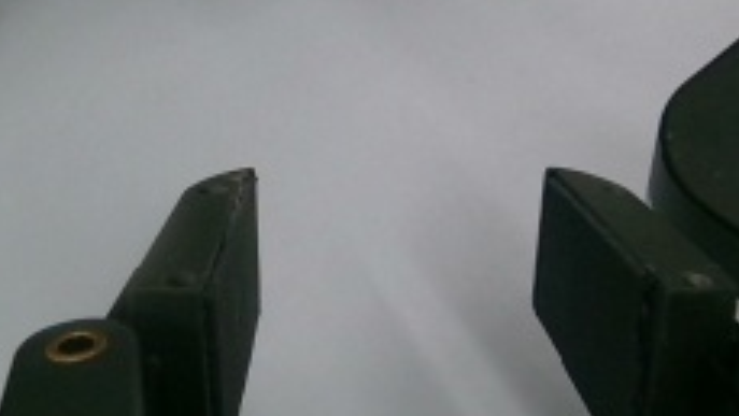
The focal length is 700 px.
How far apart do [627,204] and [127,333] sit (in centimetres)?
6.3

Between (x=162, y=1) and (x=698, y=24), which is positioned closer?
(x=698, y=24)

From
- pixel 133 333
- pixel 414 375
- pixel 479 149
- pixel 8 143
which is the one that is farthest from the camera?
pixel 8 143

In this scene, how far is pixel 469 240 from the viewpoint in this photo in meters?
0.19

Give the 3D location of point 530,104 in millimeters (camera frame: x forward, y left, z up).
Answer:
(213, -49, 31)

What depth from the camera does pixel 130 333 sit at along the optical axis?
2.75 inches

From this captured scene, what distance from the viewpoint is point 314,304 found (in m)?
0.19

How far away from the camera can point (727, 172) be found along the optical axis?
3.81 inches

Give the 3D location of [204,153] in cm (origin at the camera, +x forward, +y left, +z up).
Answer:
(22.8, 5.4, 1.8)

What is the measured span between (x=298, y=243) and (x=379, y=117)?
4.9cm

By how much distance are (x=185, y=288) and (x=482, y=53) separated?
0.577 feet

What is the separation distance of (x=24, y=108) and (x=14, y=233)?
58 millimetres

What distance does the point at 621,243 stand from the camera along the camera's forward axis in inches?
3.22

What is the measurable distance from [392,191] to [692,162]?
11.4 cm

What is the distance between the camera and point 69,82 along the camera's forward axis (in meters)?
0.26

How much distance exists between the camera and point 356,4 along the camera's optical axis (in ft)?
0.83

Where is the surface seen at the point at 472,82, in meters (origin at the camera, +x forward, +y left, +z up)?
(0.223, -0.033, 0.040)

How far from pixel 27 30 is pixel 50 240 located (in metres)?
0.11

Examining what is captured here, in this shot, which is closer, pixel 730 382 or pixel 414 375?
pixel 730 382

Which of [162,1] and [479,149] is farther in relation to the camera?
[162,1]

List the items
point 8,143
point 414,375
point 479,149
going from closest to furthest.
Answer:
point 414,375
point 479,149
point 8,143

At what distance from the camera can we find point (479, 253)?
19.0 cm

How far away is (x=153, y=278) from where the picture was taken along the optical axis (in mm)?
74
